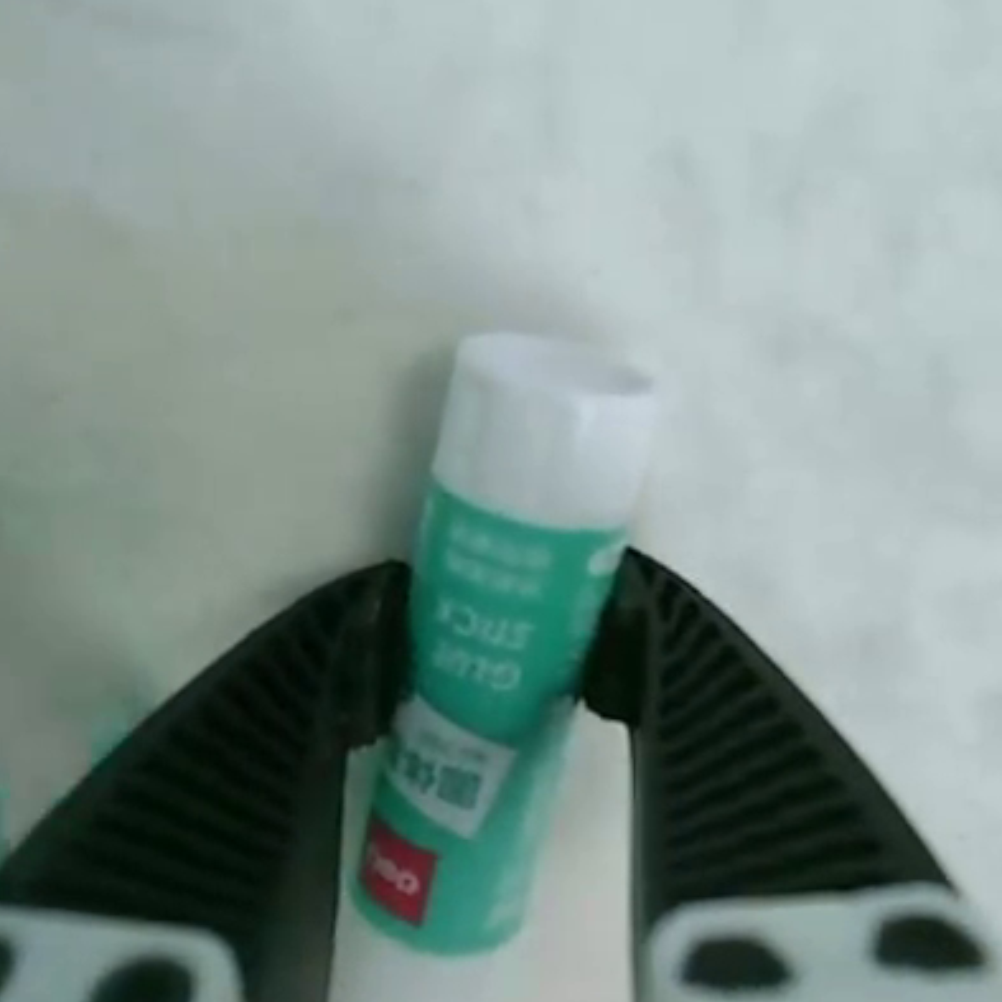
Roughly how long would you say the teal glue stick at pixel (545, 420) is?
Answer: About 8.0 centimetres.
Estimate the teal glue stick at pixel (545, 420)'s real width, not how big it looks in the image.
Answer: About 2.1 centimetres.
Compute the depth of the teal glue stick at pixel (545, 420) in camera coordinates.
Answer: About 12.3 centimetres.
